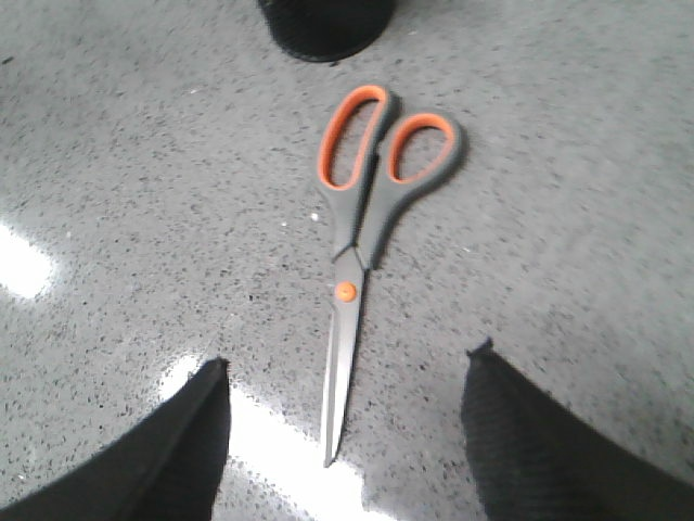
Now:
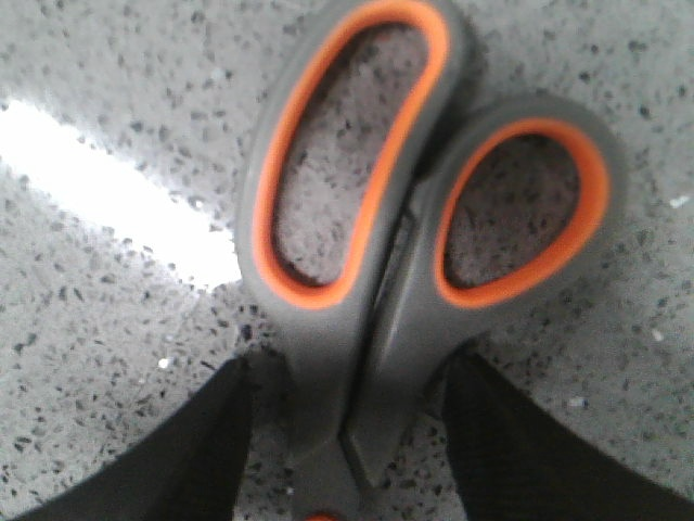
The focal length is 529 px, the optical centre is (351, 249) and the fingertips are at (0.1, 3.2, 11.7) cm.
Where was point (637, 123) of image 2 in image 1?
[463, 115]
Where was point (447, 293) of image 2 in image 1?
[394, 178]
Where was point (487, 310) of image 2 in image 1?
[411, 183]
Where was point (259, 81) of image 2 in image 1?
[317, 128]
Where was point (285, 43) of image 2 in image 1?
[325, 114]
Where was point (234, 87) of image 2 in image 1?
[308, 131]
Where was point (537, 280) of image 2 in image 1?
[431, 169]
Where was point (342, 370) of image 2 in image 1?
[353, 213]
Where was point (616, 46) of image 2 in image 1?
[449, 92]
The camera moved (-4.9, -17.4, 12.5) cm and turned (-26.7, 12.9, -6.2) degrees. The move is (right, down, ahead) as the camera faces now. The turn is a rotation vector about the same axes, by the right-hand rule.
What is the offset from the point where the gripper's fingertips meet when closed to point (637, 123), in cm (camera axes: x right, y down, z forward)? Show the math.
In image 1: (463, 115)
Lens distortion: small
Corrected for the turn = (463, 115) rotated by (26.7, -12.9, 6.2) degrees = (386, -189)
Parallax in y = -189 − 123 = -312 px
Pixels from centre = -189 − 249 = -438 px
Depth = (focal length × move down − pixels from centre × move ahead) / parallax = (529 × (-17.4) − (-438) × 12.5) / (-312) = (-9204.6 − (-5475)) / (-312) = -3729.6 / (-312) = 12.0 cm
Right of the camera = (x − centre x) × depth / focal length = (637 − 351) × 12.0 / 529 = 6.5 cm
Down from the camera = (y − centre y) × depth / focal length = (123 − 249) × 12.0 / 529 = -2.9 cm
From the fingertips = (right, down, depth) − fingertips = (6.5, -2.9, 12.0) − (0.1, 3.2, 11.7) = (6.4, -6.1, 0.3) cm
Is that point where the fingertips would close? no
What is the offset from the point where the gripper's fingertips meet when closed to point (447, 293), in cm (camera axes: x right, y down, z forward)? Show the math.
In image 1: (394, 178)
Lens distortion: small
Corrected for the turn = (394, 178) rotated by (26.7, -12.9, 6.2) degrees = (293, -115)
Parallax in y = -115 − 293 = -408 px
Pixels from centre = -115 − 249 = -364 px
Depth = (focal length × move down − pixels from centre × move ahead) / parallax = (529 × (-17.4) − (-364) × 12.5) / (-408) = (-9204.6 − (-4550)) / (-408) = -4654.6 / (-408) = 11.4 cm
Right of the camera = (x − centre x) × depth / focal length = (447 − 351) × 11.4 / 529 = 2.1 cm
Down from the camera = (y − centre y) × depth / focal length = (293 − 249) × 11.4 / 529 = 0.9 cm
From the fingertips = (right, down, depth) − fingertips = (2.1, 0.9, 11.4) − (0.1, 3.2, 11.7) = (2.0, -2.3, -0.3) cm
Is that point where the fingertips would close? no
